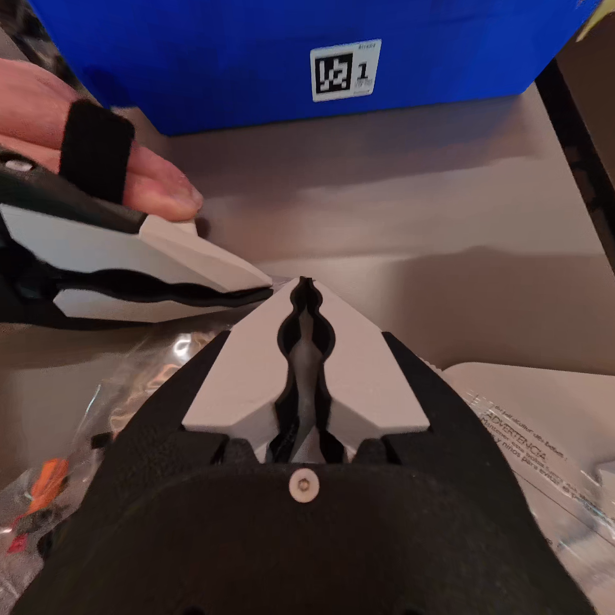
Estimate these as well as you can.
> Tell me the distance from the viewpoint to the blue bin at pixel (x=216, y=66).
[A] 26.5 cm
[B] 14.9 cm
[B] 14.9 cm
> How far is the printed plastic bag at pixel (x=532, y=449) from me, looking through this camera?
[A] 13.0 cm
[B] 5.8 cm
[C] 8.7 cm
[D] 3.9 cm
[A] 13.0 cm
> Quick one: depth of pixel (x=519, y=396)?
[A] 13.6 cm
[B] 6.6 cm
[A] 13.6 cm
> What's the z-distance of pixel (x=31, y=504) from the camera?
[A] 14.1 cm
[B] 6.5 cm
[A] 14.1 cm
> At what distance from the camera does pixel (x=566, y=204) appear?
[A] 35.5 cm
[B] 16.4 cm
[B] 16.4 cm
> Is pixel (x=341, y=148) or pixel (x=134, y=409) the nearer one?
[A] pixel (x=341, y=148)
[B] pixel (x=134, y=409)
[B] pixel (x=134, y=409)
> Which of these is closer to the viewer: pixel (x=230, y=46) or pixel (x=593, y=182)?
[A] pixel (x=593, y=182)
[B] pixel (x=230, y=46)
[B] pixel (x=230, y=46)
